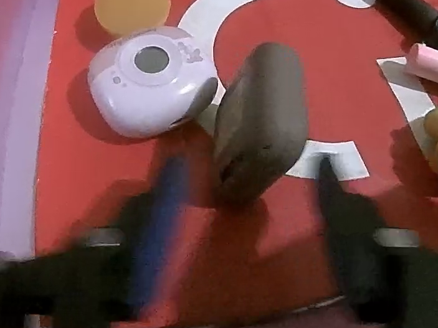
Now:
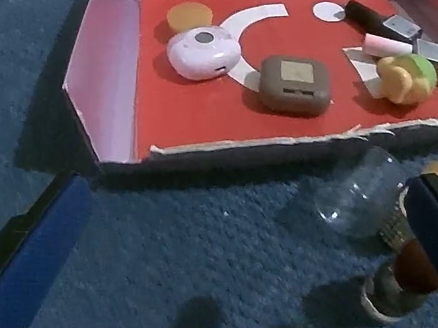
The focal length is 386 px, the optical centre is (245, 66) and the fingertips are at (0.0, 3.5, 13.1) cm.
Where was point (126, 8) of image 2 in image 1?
out of view
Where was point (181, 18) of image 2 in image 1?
[119, 8]
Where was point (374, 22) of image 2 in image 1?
[422, 18]
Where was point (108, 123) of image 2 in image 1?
out of view
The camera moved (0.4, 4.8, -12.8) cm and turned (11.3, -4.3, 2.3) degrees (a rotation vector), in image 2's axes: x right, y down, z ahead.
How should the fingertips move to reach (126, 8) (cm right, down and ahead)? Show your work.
In image 1: out of view, so can't triangulate
Estimated depth ~ 33.3 cm
Right of the camera ~ -10.7 cm
Down from the camera ~ -5.3 cm
From the fingertips = (right, down, depth) - fingertips = (-10.7, -5.3, 33.3) - (0.0, 3.5, 13.1) = (-10.7, -8.8, 20.2) cm
Would closing now pinch that exact spot? no
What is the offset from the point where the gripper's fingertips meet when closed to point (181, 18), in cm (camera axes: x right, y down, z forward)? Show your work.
In image 1: (119, 8)
Lens distortion: small
Corrected for the turn = (119, 8) rotated by (-11.3, 4.3, -2.3) degrees = (151, 89)
Shift in y = 89 - 18 = 71 px
Pixels from centre = 89 - 66 = 23 px
Depth = (focal length * move down - pixels from centre * move ahead) / shift = (386 * 4.8 - 23 * (-12.8)) / 71 = (1852.8 - (-294.4)) / 71 = 2147.2 / 71 = 30.2 cm
Right of the camera = (x - centre x) * depth / focal length = (181 - 245) * 30.2 / 386 = -5.0 cm
Down from the camera = (y - centre y) * depth / focal length = (18 - 66) * 30.2 / 386 = -3.8 cm
From the fingertips = (right, down, depth) - fingertips = (-5.0, -3.8, 30.2) - (0.0, 3.5, 13.1) = (-5.0, -7.3, 17.1) cm
Would closing now pinch that exact spot? no
